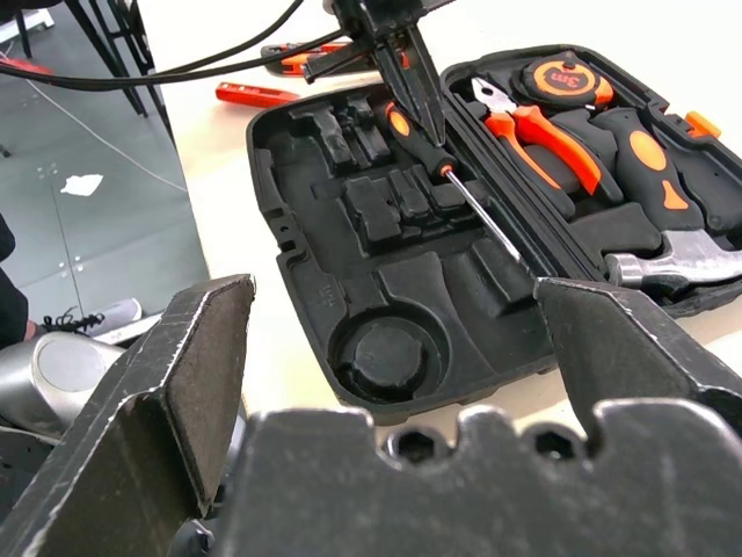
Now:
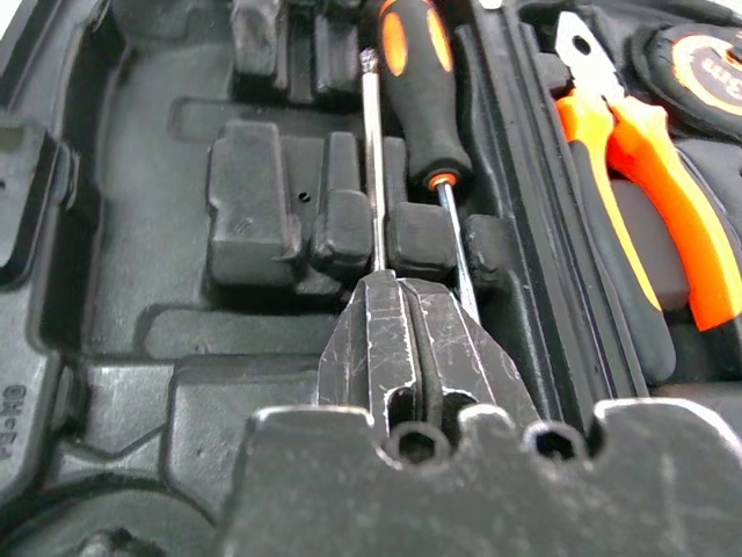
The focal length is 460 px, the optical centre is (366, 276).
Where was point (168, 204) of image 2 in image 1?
[332, 226]
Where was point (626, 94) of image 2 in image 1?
[517, 105]
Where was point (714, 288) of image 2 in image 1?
[588, 174]
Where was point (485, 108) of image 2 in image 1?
[451, 136]
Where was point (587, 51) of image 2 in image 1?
[491, 93]
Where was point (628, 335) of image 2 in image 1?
[550, 202]
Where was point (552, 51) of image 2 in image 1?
[474, 99]
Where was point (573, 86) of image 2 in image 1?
[490, 112]
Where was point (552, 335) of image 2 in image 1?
[517, 213]
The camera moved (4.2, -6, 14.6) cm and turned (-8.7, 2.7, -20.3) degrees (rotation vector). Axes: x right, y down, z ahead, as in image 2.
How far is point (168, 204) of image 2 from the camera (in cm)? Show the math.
Same point in image 1: (332, 226)
Lens distortion: small
Corrected for the turn = (332, 226) rotated by (8.7, -2.7, 20.3) degrees = (342, 142)
Disparity in x = 342 - 168 = 174 px
Pixels from centre = 342 - 366 = -24 px
Depth = (focal length · move right - pixels from centre · move ahead) / disparity = (460 · 4.2 - (-24) · 14.6) / 174 = (1932 - (-350.4)) / 174 = 2282.4 / 174 = 13.1 cm
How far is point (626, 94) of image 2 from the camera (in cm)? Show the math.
Same point in image 1: (517, 105)
Lens distortion: small
Corrected for the turn = (517, 105) rotated by (8.7, -2.7, 20.3) degrees = (566, 90)
Disparity in x = 566 - 626 = -60 px
Pixels from centre = 566 - 366 = 200 px
Depth = (focal length · move right - pixels from centre · move ahead) / disparity = (460 · 4.2 - 200 · 14.6) / (-60) = (1932 - 2920) / (-60) = -988 / (-60) = 16.5 cm
